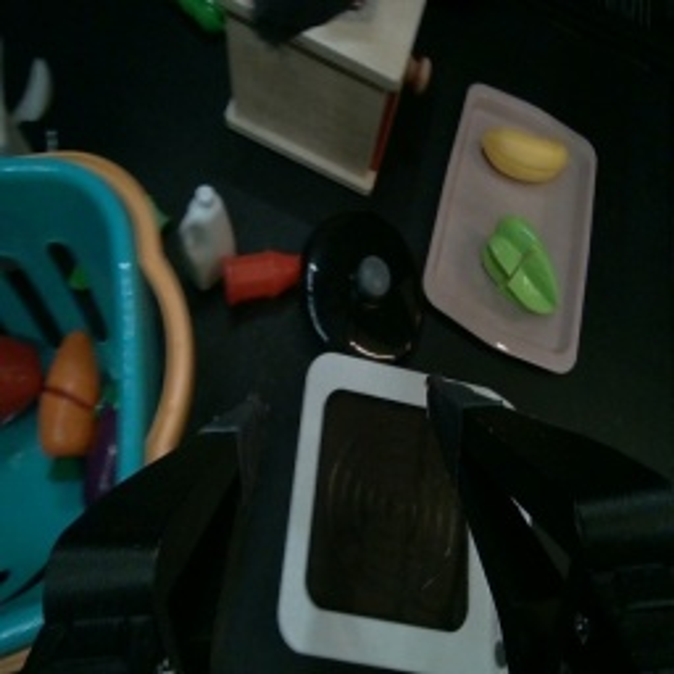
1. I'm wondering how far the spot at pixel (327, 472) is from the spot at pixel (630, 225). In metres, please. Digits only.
0.362
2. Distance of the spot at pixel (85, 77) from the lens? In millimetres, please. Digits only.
379
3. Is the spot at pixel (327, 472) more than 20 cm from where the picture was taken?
yes
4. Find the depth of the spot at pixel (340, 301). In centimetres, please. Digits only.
33.4
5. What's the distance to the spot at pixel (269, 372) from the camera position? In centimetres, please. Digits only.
33.3
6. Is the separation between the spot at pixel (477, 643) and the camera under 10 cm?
no
